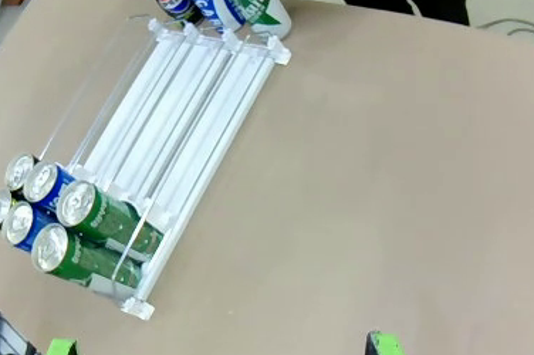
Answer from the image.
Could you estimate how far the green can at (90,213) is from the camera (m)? 0.505m.
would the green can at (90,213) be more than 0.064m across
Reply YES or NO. NO.
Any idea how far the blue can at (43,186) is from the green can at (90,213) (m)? 0.084m.
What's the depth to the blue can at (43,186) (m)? 0.548m.
